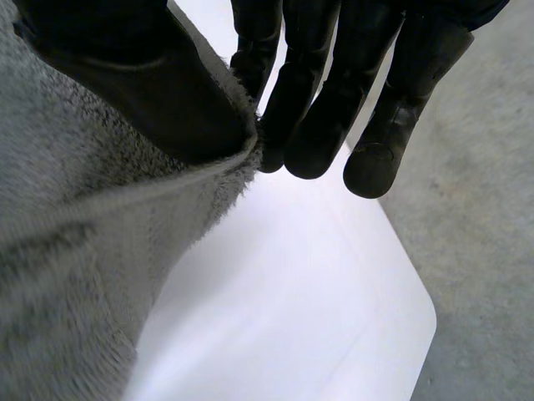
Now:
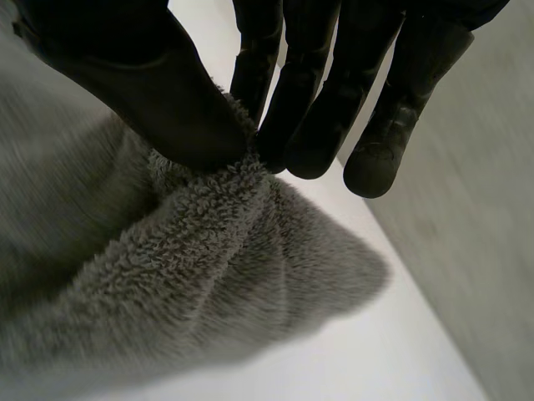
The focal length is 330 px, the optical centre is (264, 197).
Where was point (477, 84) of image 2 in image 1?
out of view
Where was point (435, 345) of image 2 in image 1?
[350, 226]
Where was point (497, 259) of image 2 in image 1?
[423, 156]
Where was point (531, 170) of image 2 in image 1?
[462, 71]
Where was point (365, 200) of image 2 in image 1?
hidden
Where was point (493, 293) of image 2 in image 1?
[416, 186]
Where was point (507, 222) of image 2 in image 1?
[435, 122]
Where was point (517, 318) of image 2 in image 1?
[432, 207]
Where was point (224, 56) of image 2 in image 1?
out of view
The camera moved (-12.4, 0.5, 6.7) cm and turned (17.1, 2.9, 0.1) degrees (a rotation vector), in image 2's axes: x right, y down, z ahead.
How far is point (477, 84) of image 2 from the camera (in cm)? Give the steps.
Same point in image 1: out of view, so can't triangulate
Depth by eye ≈ 53.5 cm
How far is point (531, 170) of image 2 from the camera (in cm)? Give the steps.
Same point in image 1: (462, 71)
Lens distortion: small
Corrected for the turn = (462, 71) rotated by (-17.1, -2.9, -0.1) degrees = (428, 177)
Parallax in x = 428 - 531 = -103 px
Pixels from centre = 428 - 264 = 164 px
Depth = (focal length * move right - pixels from centre * move ahead) / parallax = (330 * (-12.4) - 164 * 6.7) / (-103) = (-4092 - 1098.8) / (-103) = -5190.8 / (-103) = 50.4 cm
